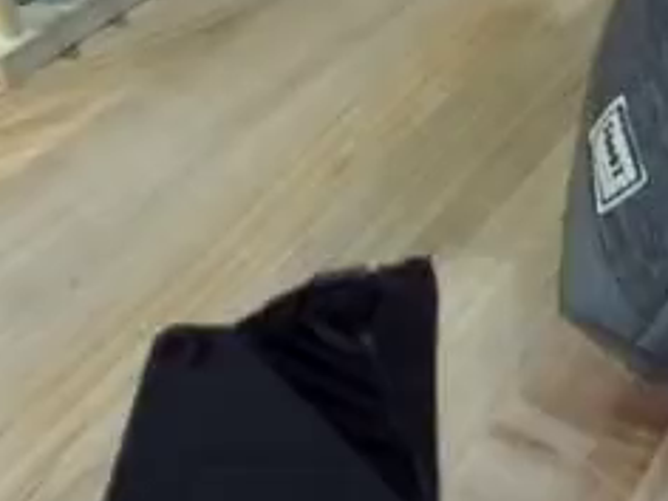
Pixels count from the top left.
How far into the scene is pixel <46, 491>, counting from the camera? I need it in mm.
297 mm.
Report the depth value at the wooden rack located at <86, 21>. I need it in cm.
About 40.5 cm from the camera.
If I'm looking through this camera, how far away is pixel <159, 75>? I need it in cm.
It's 39.9 cm away.
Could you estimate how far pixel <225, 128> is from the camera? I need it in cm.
Around 38.4 cm.
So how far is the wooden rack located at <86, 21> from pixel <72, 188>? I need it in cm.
It's about 7.8 cm.
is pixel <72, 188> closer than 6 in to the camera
no
